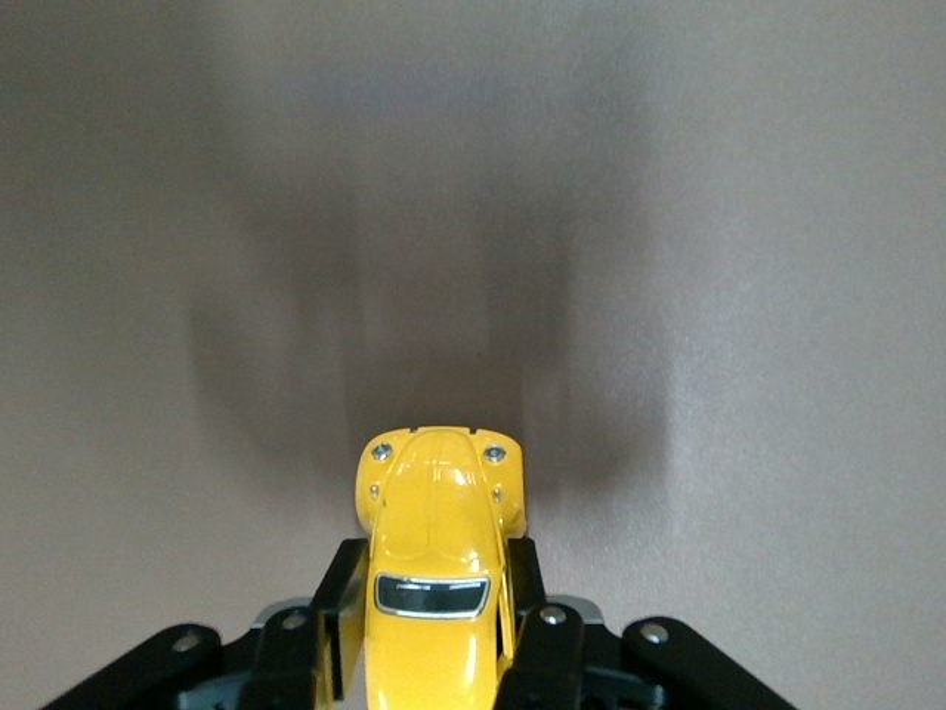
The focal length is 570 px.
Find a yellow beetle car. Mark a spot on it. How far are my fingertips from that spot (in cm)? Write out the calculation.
Where the fingertips would meet: at (439, 565), depth ≈ 16.4 cm
Yellow beetle car: at (438, 488), depth ≈ 14.3 cm
Forward = object depth − fingertip depth = 14.3 − 16.4 = -2.1 cm
Right of the fingertips ≈ 0.1 cm
Down from the fingertips ≈ -2.7 cm
Distance = √(forward² + right² + down²) = √((-2.1)² + 0.1² + (-2.7)²) = 3.4 cm
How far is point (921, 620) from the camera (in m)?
0.16
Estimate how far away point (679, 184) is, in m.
0.15
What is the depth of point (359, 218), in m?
0.16
